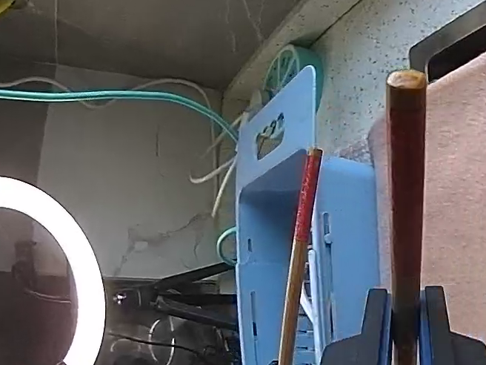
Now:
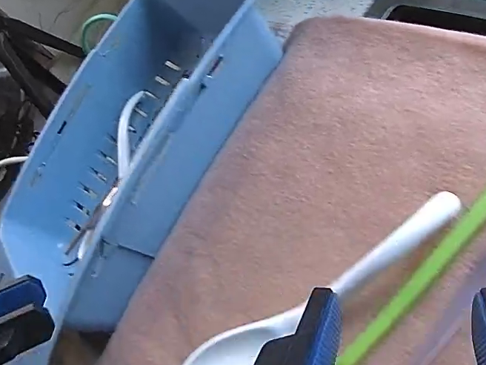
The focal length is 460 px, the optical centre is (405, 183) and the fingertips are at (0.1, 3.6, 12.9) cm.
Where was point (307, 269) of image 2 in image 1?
out of view
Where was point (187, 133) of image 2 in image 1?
[341, 285]
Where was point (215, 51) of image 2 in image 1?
[316, 213]
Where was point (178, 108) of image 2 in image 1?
[321, 273]
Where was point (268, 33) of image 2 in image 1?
[350, 163]
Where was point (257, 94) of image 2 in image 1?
[376, 216]
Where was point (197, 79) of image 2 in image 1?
[318, 243]
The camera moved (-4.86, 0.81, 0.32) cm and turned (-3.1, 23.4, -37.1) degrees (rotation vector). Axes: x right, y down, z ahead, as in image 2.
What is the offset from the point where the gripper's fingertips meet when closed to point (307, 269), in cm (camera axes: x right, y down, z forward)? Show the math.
In image 1: out of view, so can't triangulate
Estimated depth ≈ 22.5 cm
Right of the camera ≈ -4.9 cm
Down from the camera ≈ 4.4 cm
From the fingertips = (right, down, depth) − fingertips = (-4.9, 4.4, 22.5) − (0.1, 3.6, 12.9) = (-5.0, 0.8, 9.6) cm
Between the fingers? no
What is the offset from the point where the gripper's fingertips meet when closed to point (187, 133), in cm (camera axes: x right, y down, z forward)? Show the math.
In image 1: (341, 285)
Lens distortion: too large to triangulate
Estimated depth ≈ 25.9 cm
Right of the camera ≈ -13.4 cm
Down from the camera ≈ -3.1 cm
From the fingertips = (right, down, depth) − fingertips = (-13.4, -3.1, 25.9) − (0.1, 3.6, 12.9) = (-13.5, -6.7, 13.0) cm
Between the fingers? no
